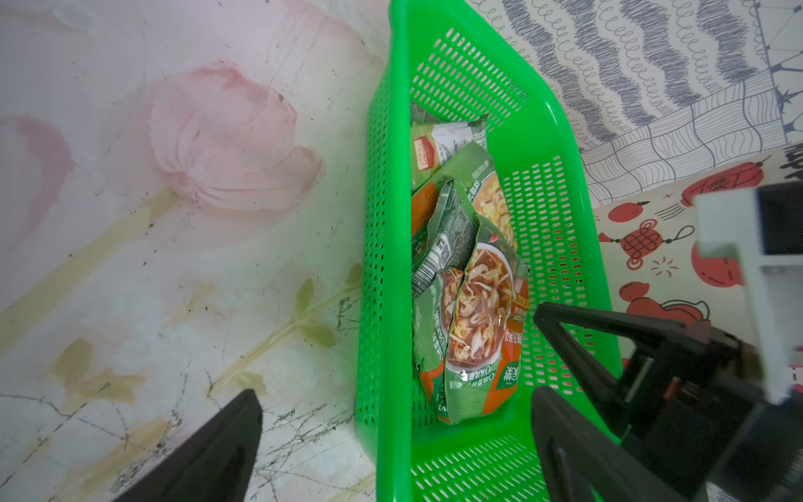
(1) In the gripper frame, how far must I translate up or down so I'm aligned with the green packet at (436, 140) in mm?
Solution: up 55
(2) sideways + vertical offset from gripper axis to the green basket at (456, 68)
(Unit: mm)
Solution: right 59, then up 108
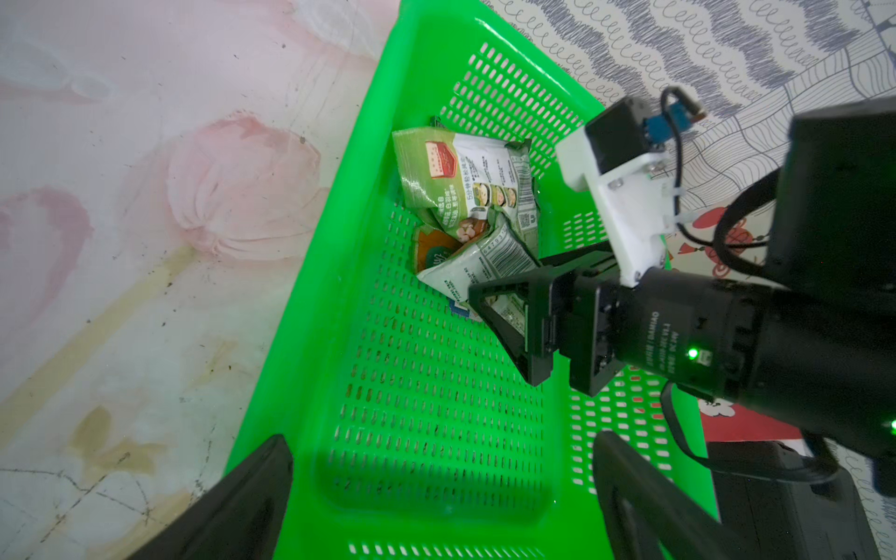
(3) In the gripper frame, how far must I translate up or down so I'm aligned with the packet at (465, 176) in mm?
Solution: up 44
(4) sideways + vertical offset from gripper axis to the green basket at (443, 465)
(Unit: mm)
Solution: right 1, then down 118
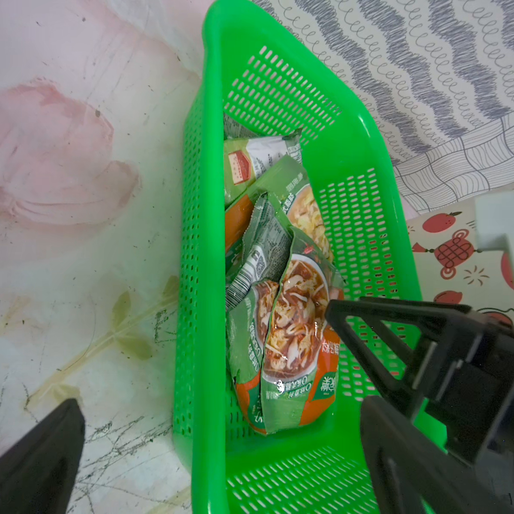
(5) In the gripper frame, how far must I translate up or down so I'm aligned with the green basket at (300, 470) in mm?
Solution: down 170
